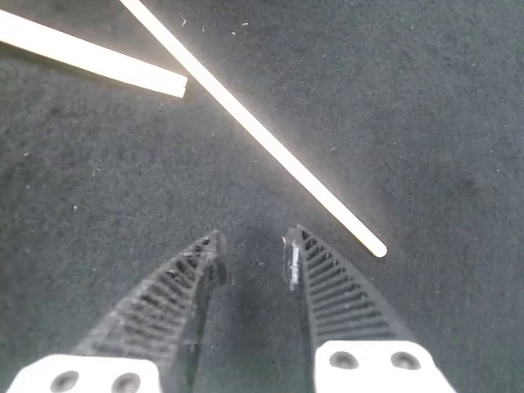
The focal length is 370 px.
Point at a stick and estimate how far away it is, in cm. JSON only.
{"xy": [22, 33], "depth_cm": 15.1}
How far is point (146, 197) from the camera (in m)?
0.147
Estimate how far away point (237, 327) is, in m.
0.142
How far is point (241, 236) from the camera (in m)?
0.150
